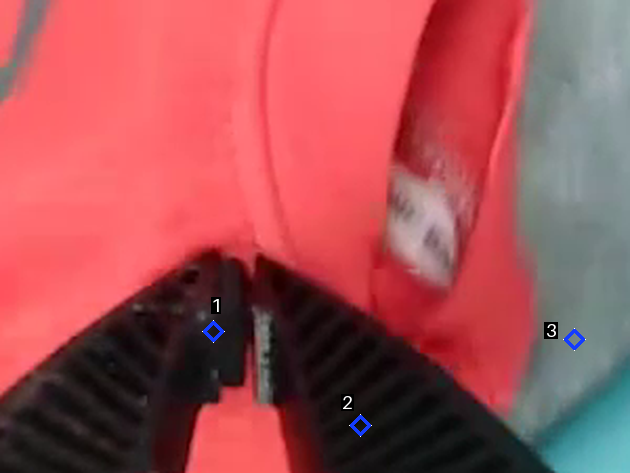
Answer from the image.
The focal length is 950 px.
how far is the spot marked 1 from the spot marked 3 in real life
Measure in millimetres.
73
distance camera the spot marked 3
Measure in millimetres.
168
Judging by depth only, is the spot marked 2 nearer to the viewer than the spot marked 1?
Yes.
